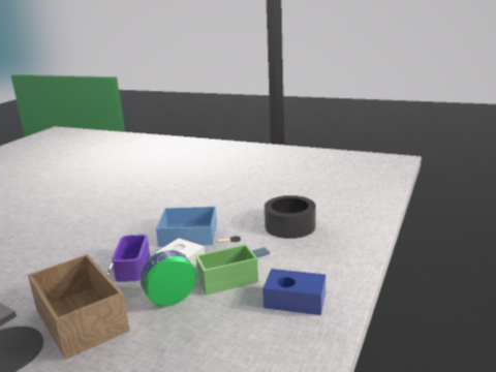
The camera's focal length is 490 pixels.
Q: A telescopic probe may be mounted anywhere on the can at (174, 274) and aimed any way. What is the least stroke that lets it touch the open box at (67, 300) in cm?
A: 4.0
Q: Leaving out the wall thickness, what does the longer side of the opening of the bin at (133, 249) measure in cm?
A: 8.8
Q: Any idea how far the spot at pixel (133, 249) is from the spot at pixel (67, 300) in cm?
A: 16.6
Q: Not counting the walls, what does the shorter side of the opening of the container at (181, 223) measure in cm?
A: 9.2
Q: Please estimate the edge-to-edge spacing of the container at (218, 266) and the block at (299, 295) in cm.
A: 2.6
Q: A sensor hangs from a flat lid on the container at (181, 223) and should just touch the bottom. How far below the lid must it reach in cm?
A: 3.8
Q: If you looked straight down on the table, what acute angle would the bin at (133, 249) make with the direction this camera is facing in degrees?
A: 1
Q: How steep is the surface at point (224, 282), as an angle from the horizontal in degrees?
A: 90
